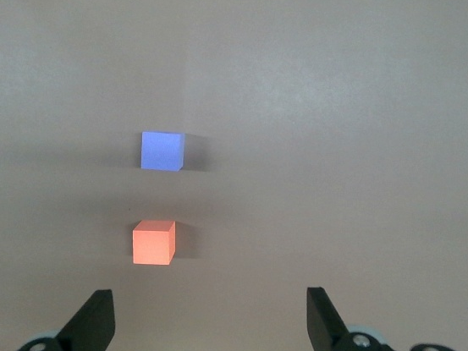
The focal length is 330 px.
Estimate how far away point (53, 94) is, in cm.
56.7
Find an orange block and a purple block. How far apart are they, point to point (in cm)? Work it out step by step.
Orange block: at (154, 242), depth ≈ 55.7 cm
Purple block: at (162, 151), depth ≈ 52.6 cm
Offset across the image ≈ 15.3 cm
Depth offset = 55.7 − 52.6 = 3.1 cm
Distance = √(offset across the image² + depth offset²) = √(15.3² + 3.1²) = 15.6 cm
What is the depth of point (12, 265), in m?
0.629
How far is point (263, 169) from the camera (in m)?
0.589
